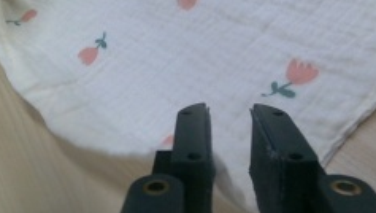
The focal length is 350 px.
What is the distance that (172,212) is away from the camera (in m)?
0.06

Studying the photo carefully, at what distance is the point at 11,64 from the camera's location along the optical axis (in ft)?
0.75

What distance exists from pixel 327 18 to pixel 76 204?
0.16 m

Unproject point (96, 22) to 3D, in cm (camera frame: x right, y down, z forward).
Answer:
(-6.6, -6.0, 25.0)

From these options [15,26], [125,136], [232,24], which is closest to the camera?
[125,136]

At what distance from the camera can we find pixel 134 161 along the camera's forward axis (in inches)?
6.66

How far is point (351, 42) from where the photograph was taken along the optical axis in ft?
0.56

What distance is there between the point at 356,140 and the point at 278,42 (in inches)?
2.66

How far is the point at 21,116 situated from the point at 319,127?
0.17m

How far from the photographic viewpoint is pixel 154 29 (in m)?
0.22

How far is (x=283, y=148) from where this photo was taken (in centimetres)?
7.7

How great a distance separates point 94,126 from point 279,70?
0.334 feet

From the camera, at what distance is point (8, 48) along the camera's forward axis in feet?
0.79

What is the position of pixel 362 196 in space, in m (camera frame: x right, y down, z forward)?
(0.034, 0.017, 0.065)

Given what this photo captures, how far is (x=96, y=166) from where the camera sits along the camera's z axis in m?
0.18

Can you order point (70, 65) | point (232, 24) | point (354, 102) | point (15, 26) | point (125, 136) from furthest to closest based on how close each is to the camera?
point (15, 26)
point (70, 65)
point (232, 24)
point (125, 136)
point (354, 102)

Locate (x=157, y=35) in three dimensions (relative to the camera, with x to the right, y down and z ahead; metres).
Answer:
(-0.019, -0.045, 0.219)

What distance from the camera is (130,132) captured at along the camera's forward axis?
0.18 m

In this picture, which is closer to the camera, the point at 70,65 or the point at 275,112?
the point at 275,112

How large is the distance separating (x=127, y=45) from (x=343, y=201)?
0.601 feet

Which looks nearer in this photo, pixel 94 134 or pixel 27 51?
pixel 94 134

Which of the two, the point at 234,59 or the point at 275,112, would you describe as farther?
the point at 234,59
